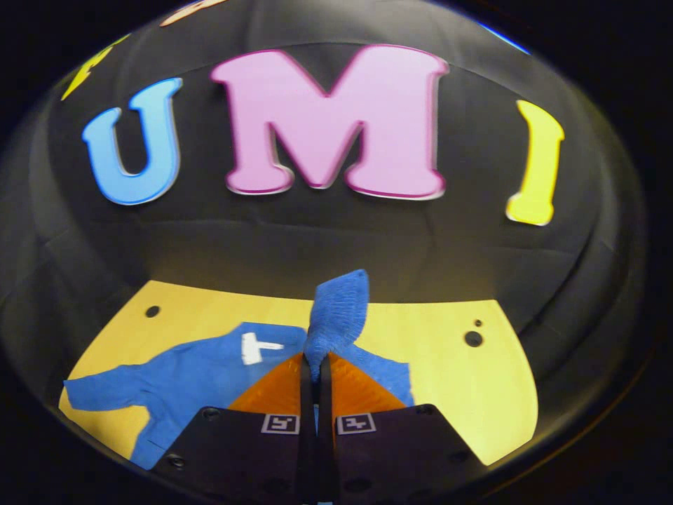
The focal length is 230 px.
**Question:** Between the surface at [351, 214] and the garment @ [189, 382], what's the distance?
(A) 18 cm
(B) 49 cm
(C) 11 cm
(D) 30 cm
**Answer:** B

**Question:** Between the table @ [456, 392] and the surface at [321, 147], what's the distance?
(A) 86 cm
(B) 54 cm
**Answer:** B

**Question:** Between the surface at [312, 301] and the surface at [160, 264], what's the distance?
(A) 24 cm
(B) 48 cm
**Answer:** B

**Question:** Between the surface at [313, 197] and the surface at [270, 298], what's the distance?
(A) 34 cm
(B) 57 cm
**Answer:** A

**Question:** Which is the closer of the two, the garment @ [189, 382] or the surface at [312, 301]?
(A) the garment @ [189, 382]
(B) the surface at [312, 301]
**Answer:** A

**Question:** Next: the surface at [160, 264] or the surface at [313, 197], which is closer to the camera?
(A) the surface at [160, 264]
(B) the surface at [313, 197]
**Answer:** B

